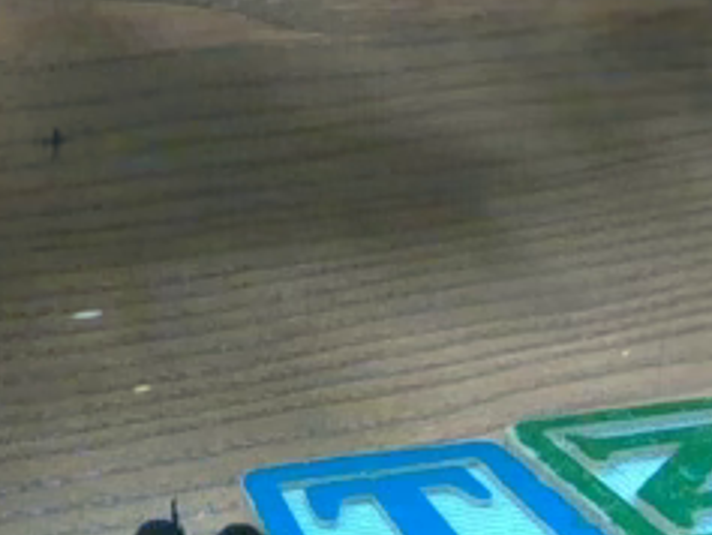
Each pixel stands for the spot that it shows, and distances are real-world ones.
For the log: distance between pixel (280, 25) and pixel (683, 533)?
5.7 in
Tell me the distance between the camera and pixel (491, 169).
8.7 in
How far is pixel (491, 169) to pixel (470, 211)?
0.4 in
Tell me the distance between the camera and pixel (470, 211).
8.5 in
From this vantage point, how far off is pixel (124, 398)?
7.2 in
How much distance separates the camera from pixel (271, 512)?
3.7 in
